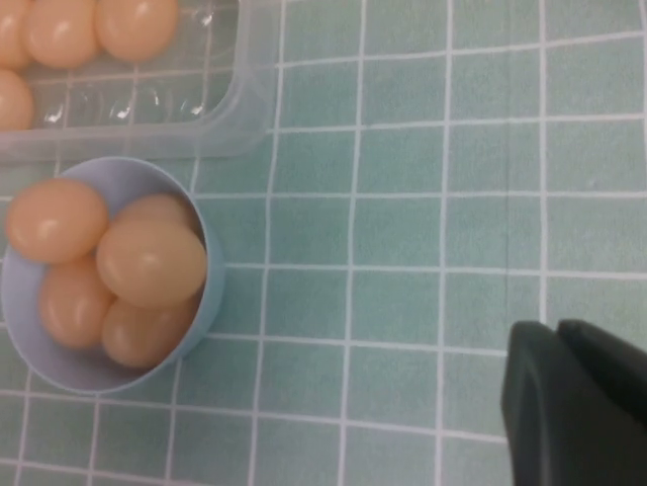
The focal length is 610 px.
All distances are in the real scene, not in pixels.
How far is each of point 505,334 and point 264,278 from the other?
0.421 feet

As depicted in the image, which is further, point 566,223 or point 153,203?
point 153,203

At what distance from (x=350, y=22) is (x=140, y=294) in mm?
191

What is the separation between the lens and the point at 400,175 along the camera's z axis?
1.060 ft

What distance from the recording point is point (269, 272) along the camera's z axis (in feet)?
1.097

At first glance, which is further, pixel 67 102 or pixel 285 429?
pixel 67 102

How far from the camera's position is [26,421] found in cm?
36.0

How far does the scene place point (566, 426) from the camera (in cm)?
7.6

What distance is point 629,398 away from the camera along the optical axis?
85 mm

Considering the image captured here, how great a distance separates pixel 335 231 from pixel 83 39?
188mm

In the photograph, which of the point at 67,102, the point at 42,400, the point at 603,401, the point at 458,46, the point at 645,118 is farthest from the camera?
the point at 67,102

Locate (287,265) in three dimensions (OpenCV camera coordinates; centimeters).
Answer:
(-1.5, 0.9, 33.2)

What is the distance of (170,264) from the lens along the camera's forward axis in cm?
28.1

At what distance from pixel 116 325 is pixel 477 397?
0.180 metres

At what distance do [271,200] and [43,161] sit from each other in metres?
0.156

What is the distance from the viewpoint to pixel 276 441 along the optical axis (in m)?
0.319

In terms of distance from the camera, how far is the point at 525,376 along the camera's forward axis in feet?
0.344

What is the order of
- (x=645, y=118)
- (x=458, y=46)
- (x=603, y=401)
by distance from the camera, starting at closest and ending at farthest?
(x=603, y=401) < (x=645, y=118) < (x=458, y=46)

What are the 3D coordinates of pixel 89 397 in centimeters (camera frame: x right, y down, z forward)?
(-12.9, 8.4, 35.2)

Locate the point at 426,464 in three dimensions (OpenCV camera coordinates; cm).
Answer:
(5.3, 10.4, 29.7)

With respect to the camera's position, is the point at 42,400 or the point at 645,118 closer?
the point at 645,118

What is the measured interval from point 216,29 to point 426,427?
256 millimetres

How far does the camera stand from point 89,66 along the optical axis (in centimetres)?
39.0
